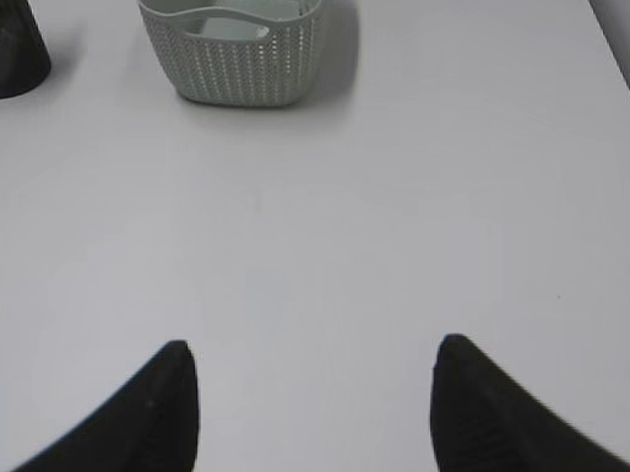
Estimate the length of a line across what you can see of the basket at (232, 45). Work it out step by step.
Physical size ≈ 13.4 cm
Opposite edges: (153, 47), (322, 47)
Size in the image = 322 - 153 = 169 px
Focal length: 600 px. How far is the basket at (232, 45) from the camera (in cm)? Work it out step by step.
Distance = focal length * physical size / size in the image = 600 * 13.4 / 169 = 47.6 cm
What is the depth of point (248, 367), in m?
0.364
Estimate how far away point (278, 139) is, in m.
0.492
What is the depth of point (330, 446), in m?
0.335
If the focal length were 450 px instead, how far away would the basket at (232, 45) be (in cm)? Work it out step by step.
Distance = focal length * physical size / size in the image = 450 * 13.4 / 169 = 35.7 cm
